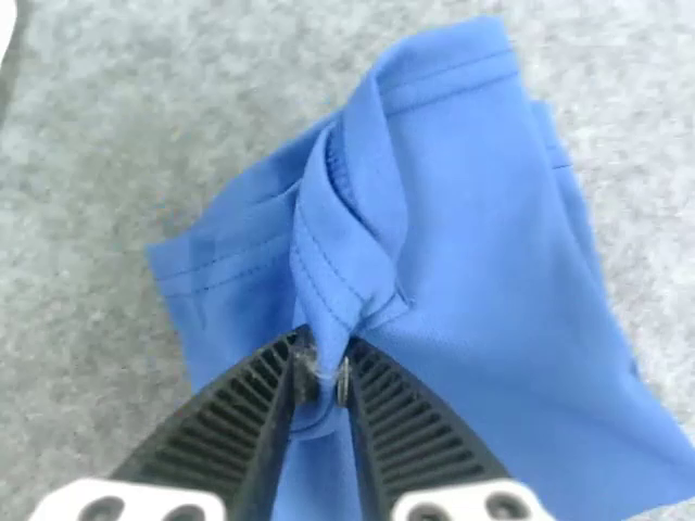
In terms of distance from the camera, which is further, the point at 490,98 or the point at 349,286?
the point at 490,98

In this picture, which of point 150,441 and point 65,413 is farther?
point 65,413

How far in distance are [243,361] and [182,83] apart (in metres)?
0.109

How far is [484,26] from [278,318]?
11.5 centimetres

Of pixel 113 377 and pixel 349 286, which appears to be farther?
pixel 113 377

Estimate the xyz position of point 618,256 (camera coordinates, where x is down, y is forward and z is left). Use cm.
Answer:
(-0.2, 20.6, -10.9)

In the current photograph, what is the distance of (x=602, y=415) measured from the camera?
0.546 ft

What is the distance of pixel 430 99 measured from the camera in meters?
0.159

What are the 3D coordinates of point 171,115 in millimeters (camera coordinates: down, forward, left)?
(-51, 171, 65)

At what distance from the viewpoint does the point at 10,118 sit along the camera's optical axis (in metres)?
0.162

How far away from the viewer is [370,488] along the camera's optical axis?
0.086 meters

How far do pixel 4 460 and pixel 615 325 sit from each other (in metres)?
0.216

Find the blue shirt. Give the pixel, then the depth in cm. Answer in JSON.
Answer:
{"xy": [467, 217], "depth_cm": 16.1}

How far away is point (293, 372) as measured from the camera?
0.119 metres

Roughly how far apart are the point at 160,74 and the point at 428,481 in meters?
0.155

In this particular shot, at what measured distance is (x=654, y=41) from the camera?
0.203 m

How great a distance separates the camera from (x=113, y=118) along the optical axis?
0.168 metres

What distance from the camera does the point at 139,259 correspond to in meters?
0.172
